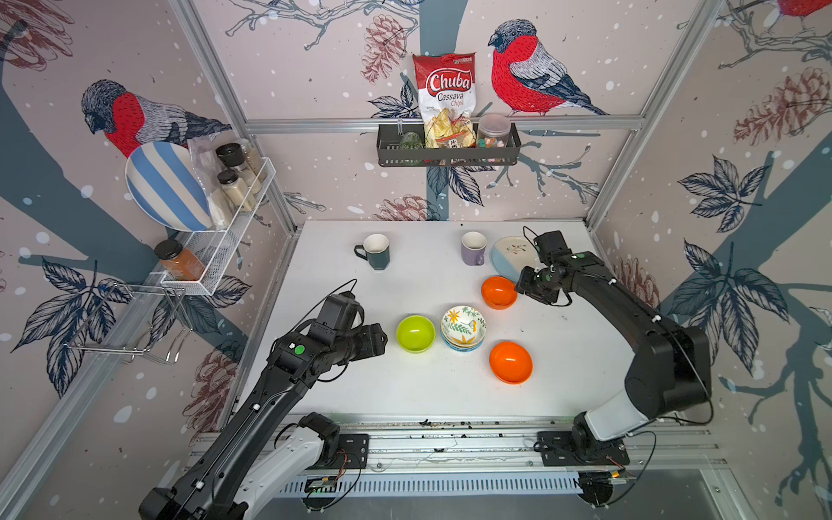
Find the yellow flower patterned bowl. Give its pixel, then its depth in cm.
(462, 326), 90.3 cm
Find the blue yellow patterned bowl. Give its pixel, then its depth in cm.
(459, 349), 84.5 cm
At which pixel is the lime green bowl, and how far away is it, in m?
(416, 333), 0.912 m
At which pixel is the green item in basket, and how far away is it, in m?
(410, 141), 0.945 m
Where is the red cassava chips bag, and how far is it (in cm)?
(445, 81), 80.3 cm
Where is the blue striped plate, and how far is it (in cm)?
(163, 178), 67.6 cm
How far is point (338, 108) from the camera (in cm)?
93.5
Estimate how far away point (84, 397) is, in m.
0.489
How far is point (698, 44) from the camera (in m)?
0.777
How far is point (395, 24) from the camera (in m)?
0.784
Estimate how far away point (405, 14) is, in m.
0.765
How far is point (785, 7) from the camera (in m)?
0.592
